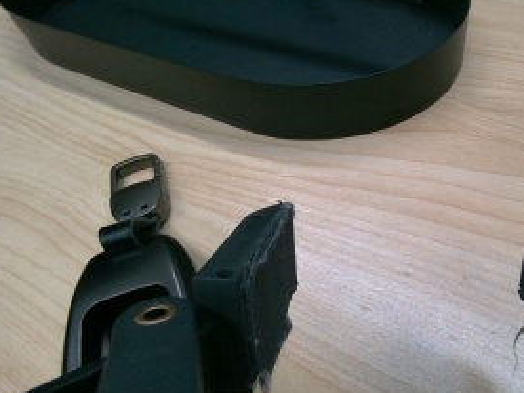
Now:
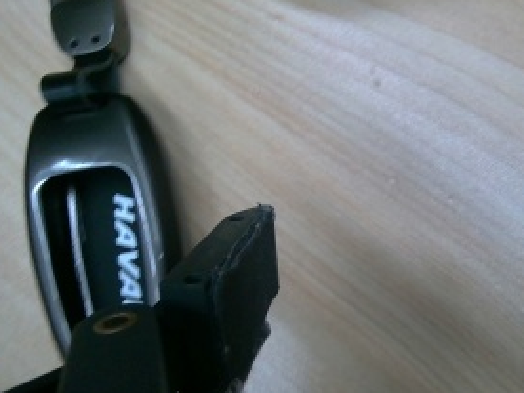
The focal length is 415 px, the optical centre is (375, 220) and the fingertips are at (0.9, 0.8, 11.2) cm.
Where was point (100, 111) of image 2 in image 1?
[145, 248]
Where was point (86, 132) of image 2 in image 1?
[131, 266]
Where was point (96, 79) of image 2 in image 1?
[142, 231]
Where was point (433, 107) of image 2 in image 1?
[429, 211]
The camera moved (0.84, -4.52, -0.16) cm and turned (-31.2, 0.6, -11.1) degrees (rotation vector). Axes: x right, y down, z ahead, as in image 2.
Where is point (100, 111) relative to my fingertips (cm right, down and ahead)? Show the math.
Match in image 1: (145, 248)
Lens distortion: small
With the camera's turn undone = (145, 248) rotated by (31.2, -0.6, 11.1) degrees = (125, -51)
Parallax in y = -51 - 111 = -162 px
Pixels from centre = -51 - 220 = -271 px
Depth = (focal length * move down - pixels from centre * move ahead) / parallax = (415 * (-4.52) - (-271) * (-0.16)) / (-162) = (-1875.8 - 43.36) / (-162) = -1919.16 / (-162) = 11.8 cm
Right of the camera = (x - centre x) * depth / focal length = (100 - 375) * 11.8 / 415 = -7.8 cm
Down from the camera = (y - centre y) * depth / focal length = (111 - 220) * 11.8 / 415 = -3.1 cm
From the fingertips = (right, down, depth) - fingertips = (-7.8, -3.1, 11.8) - (0.9, 0.8, 11.2) = (-8.7, -3.9, 0.6) cm
If I closed now, would that point be between the fingertips? no
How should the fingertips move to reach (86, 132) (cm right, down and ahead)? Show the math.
Match in image 1: (131, 266)
Lens distortion: small
With the camera's turn undone = (131, 266) rotated by (31.2, -0.6, 11.1) degrees = (112, -30)
Parallax in y = -30 - 132 = -162 px
Pixels from centre = -30 - 220 = -250 px
Depth = (focal length * move down - pixels from centre * move ahead) / parallax = (415 * (-4.52) - (-250) * (-0.16)) / (-162) = (-1875.8 - 40) / (-162) = -1915.8 / (-162) = 11.8 cm
Right of the camera = (x - centre x) * depth / focal length = (86 - 375) * 11.8 / 415 = -8.2 cm
Down from the camera = (y - centre y) * depth / focal length = (132 - 220) * 11.8 / 415 = -2.5 cm
From the fingertips = (right, down, depth) - fingertips = (-8.2, -2.5, 11.8) - (0.9, 0.8, 11.2) = (-9.1, -3.3, 0.6) cm
If I closed now, would that point be between the fingertips? no
